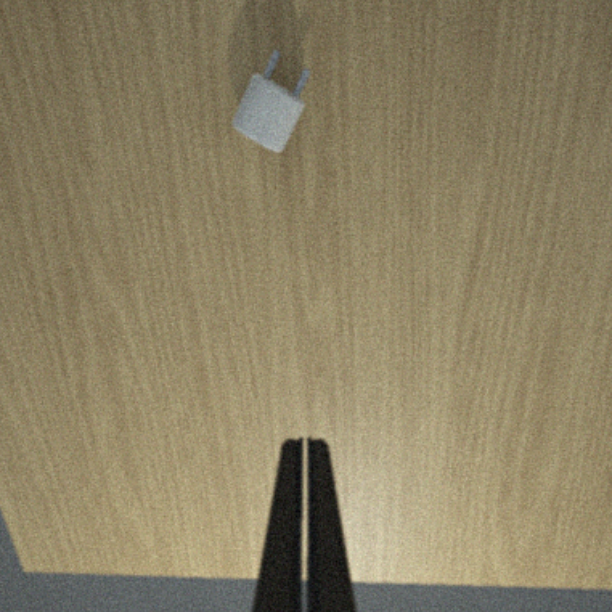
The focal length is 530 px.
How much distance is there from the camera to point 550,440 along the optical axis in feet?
1.260

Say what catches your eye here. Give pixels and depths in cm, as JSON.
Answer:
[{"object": "plug", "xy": [270, 108], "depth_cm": 30.0}]

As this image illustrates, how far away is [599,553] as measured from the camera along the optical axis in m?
0.417

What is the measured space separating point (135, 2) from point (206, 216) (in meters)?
0.123

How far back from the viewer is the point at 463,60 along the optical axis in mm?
303

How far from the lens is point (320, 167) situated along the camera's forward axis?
332 millimetres

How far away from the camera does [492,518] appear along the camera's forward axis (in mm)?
415

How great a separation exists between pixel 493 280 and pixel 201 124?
0.210 meters

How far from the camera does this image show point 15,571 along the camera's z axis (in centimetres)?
136.7

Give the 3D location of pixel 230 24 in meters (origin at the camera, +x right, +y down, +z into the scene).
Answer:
(-0.042, -0.158, 0.310)

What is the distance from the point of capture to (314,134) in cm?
32.6

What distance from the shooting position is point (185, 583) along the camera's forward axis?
52.15 inches

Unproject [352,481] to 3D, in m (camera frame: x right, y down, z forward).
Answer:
(0.038, 0.142, 0.415)
